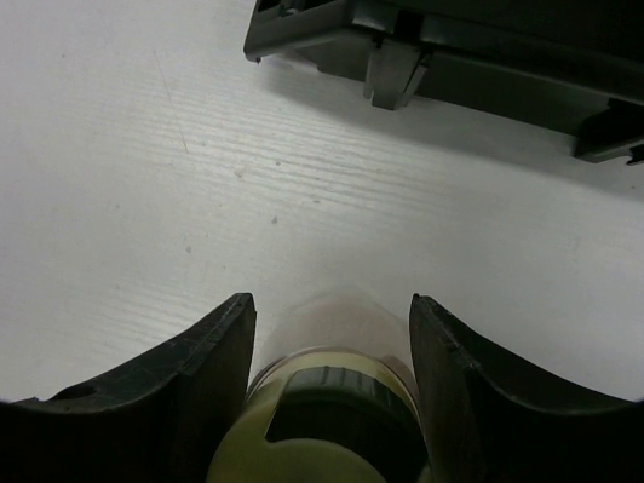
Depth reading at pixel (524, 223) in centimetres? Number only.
20.2
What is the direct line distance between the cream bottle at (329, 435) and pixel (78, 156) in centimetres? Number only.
17.4
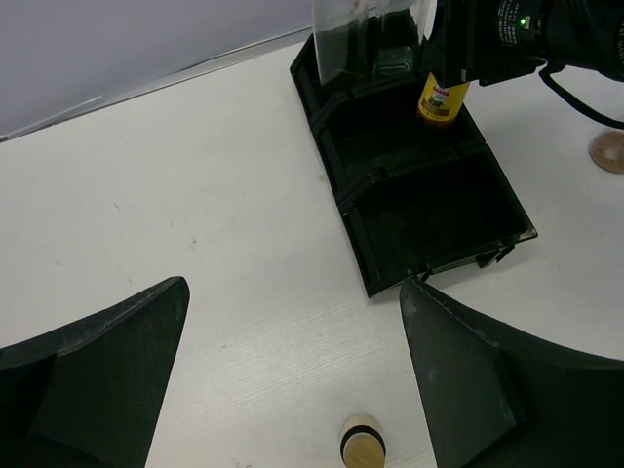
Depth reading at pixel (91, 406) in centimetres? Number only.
8.4
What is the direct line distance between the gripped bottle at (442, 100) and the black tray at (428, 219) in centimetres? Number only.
14.7
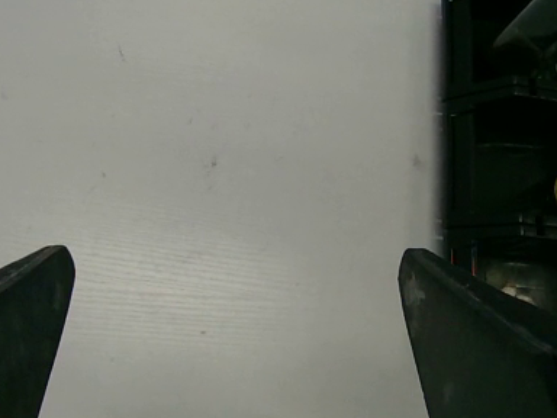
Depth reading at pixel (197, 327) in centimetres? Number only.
46.5
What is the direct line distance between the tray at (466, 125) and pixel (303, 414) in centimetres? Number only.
28.3
